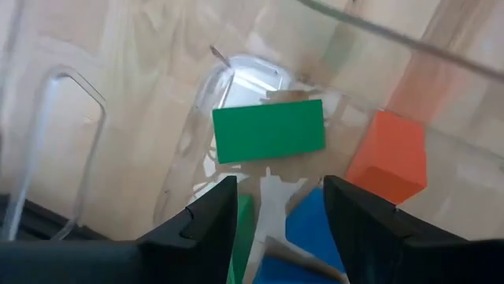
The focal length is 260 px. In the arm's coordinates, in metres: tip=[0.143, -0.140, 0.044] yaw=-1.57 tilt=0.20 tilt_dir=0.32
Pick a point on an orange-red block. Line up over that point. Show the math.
Orange-red block: at (387, 156)
Where the gripper would land: (275, 158)
Gap right in the image ≈ 0.058 m
Gap up in the image ≈ 0.008 m
Image right, in the arm's axes = (cos(yaw), sin(yaw)) = (cos(-1.57), sin(-1.57)) = (0.001, -1.000)
Image up, in the arm's axes = (-sin(yaw), cos(yaw)) = (1.000, 0.001)
Move = gap right * image right + gap up * image up = 0.058 * (0.001, -1.000) + 0.008 * (1.000, 0.001) = (0.008, -0.058) m
Target = tip + move = (0.143, -0.140) + (0.008, -0.058) = (0.151, -0.198) m
Distance to move = sqrt(0.008^2 + (-0.058)^2) = 0.059 m
Lined up before the move (within 0.02 m)? 0.059 >= 0.02, so no
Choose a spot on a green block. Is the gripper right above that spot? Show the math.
Green block: at (268, 129)
Where the gripper would land: (275, 158)
Gap right in the image ≈ -0.005 m
Gap up in the image ≈ 0.021 m
Image right, in the arm's axes = (cos(yaw), sin(yaw)) = (cos(-1.57), sin(-1.57)) = (0.001, -1.000)
Image up, in the arm's axes = (-sin(yaw), cos(yaw)) = (1.000, 0.001)
Move = gap right * image right + gap up * image up = -0.005 * (0.001, -1.000) + 0.021 * (1.000, 0.001) = (0.021, 0.005) m
Target = tip + move = (0.143, -0.140) + (0.021, 0.005) = (0.164, -0.135) m
Distance to move = sqrt(0.021^2 + 0.005^2) = 0.022 m
Lined up (within 0.02 m)? 0.022 >= 0.02, so no
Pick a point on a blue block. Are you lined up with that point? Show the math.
Blue block: at (316, 229)
Where the gripper would land: (275, 158)
Gap right in the image ≈ 0.025 m
Gap up in the image ≈ -0.041 m
Image right, in the arm's axes = (cos(yaw), sin(yaw)) = (cos(-1.57), sin(-1.57)) = (0.001, -1.000)
Image up, in the arm's axes = (-sin(yaw), cos(yaw)) = (1.000, 0.001)
Move = gap right * image right + gap up * image up = 0.025 * (0.001, -1.000) + (-0.041) * (1.000, 0.001) = (-0.041, -0.025) m
Target = tip + move = (0.143, -0.140) + (-0.041, -0.025) = (0.102, -0.165) m
Distance to move = sqrt((-0.041)^2 + (-0.025)^2) = 0.048 m
Lined up (within 0.02 m)? 0.048 >= 0.02, so no
